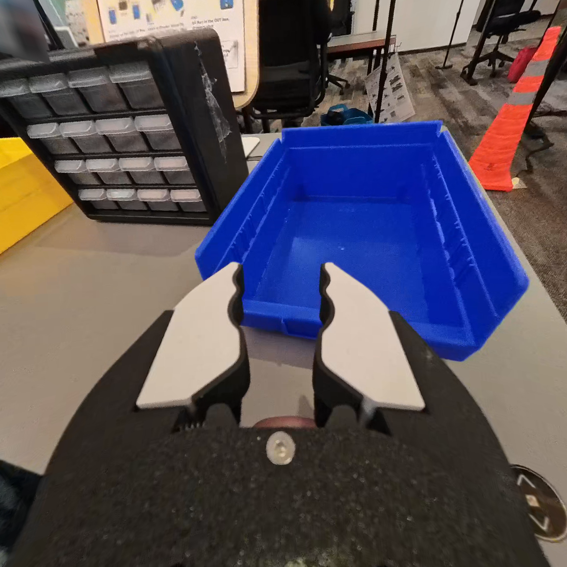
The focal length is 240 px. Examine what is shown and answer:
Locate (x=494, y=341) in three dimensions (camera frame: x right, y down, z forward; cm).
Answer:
(19.0, 5.2, 21.3)

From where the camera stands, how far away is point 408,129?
315 mm

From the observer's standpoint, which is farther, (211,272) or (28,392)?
(28,392)

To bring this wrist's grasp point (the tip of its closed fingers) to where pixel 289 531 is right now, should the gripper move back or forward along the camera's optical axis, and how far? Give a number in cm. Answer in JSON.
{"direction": "back", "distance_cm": 10.4}

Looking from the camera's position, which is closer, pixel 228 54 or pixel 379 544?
pixel 379 544

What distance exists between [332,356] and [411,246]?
28.1 centimetres

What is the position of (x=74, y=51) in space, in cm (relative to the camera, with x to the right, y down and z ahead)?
(-21.6, -24.0, 24.6)

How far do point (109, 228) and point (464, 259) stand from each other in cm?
51.5

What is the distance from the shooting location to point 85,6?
1.458ft

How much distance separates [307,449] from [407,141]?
0.394 metres

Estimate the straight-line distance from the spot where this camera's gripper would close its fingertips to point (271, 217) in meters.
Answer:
0.188

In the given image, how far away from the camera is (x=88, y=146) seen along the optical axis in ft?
1.104

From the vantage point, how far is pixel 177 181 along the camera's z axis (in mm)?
348

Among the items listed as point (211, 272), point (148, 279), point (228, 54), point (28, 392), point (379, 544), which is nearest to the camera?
point (379, 544)

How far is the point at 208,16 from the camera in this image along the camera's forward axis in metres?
0.406

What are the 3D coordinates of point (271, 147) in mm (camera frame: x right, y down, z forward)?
(-16, -179, 312)

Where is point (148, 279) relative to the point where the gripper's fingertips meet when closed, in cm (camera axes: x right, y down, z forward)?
(-18.1, 0.5, 17.8)

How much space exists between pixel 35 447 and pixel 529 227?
1.887 meters

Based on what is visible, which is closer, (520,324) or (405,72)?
(520,324)

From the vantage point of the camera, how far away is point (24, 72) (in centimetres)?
27.1

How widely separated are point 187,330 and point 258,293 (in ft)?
0.655

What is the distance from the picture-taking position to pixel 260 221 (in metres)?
0.286

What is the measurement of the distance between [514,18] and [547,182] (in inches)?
119.32

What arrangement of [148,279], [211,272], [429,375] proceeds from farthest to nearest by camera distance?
[148,279]
[211,272]
[429,375]

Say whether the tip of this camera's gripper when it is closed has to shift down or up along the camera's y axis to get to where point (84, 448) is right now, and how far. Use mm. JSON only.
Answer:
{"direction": "down", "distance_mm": 46}

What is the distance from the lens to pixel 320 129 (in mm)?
341

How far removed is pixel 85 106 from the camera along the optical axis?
0.961 ft
